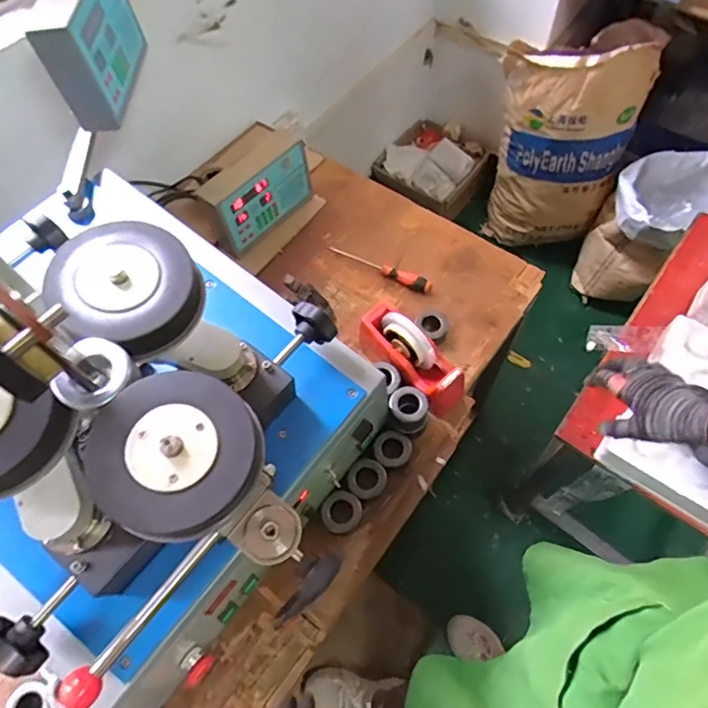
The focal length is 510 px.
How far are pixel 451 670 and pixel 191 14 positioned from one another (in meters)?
1.210

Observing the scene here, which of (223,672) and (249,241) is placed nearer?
(223,672)

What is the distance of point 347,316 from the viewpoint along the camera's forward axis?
959 millimetres

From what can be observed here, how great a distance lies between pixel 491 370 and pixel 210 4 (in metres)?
1.110

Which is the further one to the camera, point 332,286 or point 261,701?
point 332,286

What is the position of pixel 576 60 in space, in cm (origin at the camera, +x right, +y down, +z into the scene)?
(55.3, -72.7, 124.3)

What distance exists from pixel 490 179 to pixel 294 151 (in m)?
0.989

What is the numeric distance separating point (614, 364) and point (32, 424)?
62.1 centimetres

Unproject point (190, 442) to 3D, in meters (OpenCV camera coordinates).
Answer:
(-0.134, 0.073, 0.429)

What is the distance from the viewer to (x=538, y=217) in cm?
159.9

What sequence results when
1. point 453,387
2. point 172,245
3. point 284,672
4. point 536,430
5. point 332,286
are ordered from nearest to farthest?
point 172,245 < point 284,672 < point 453,387 < point 332,286 < point 536,430

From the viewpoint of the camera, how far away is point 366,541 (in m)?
0.774

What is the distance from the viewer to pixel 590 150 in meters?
1.428

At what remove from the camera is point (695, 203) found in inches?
57.19

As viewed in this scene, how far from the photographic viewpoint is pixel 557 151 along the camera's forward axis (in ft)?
4.705

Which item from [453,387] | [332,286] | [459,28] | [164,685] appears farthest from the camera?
[459,28]

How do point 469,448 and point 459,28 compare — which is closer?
point 469,448

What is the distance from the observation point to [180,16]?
37.74 inches

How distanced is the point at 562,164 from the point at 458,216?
447mm

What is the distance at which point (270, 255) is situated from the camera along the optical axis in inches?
41.06

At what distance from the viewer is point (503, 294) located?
3.214ft

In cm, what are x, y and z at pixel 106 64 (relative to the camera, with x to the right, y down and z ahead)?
(-35.6, -41.7, 74.9)

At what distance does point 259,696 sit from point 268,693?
13mm
